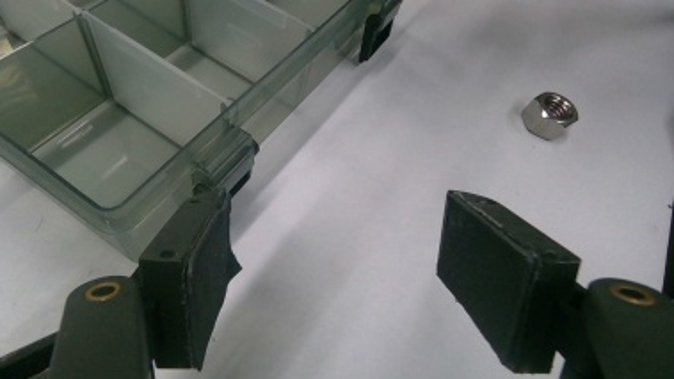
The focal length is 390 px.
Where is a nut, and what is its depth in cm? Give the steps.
Location: (550, 112)
Opposite edges: (531, 133), (566, 98)
Span in the image = √((566 - 531)² + (133 - 98)²) = 49 px
True span ≈ 2.3 cm
Distance = focal length × true span / span in the image = 390 × 2.3 / 49 = 18.3 cm
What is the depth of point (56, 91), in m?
0.138
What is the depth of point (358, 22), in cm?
17.4
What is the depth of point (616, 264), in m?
0.166
